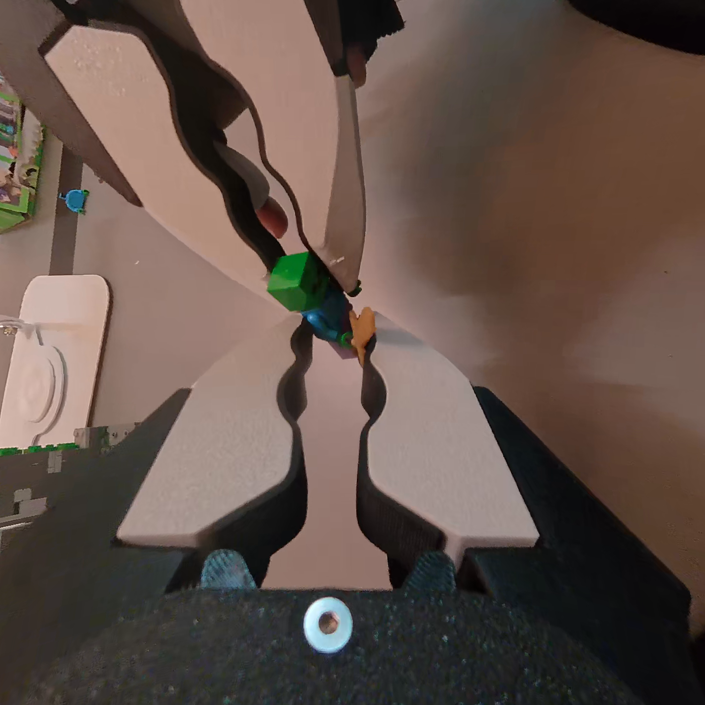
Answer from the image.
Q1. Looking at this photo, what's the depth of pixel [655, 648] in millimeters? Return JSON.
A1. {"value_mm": 53}

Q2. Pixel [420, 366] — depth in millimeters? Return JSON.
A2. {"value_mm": 103}

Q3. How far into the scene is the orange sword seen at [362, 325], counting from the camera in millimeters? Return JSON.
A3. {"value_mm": 119}

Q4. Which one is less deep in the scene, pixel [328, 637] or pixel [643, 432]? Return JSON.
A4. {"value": "pixel [328, 637]"}

